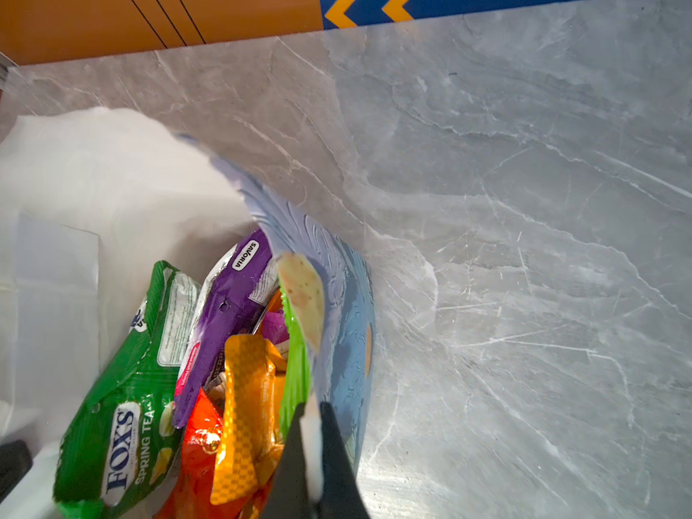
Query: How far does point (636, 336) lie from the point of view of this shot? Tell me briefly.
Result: Point (636, 336) has a depth from the camera of 0.332 metres.
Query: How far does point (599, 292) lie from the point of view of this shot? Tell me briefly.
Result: Point (599, 292) has a depth from the camera of 0.340 metres.
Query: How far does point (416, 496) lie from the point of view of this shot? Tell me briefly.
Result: Point (416, 496) has a depth from the camera of 0.315 metres.
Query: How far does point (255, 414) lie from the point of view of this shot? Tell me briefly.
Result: Point (255, 414) has a depth from the camera of 0.141 metres.
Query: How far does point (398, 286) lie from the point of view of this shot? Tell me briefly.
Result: Point (398, 286) has a depth from the camera of 0.352 metres.
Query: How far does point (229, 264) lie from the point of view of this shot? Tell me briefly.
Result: Point (229, 264) has a depth from the camera of 0.184 metres.
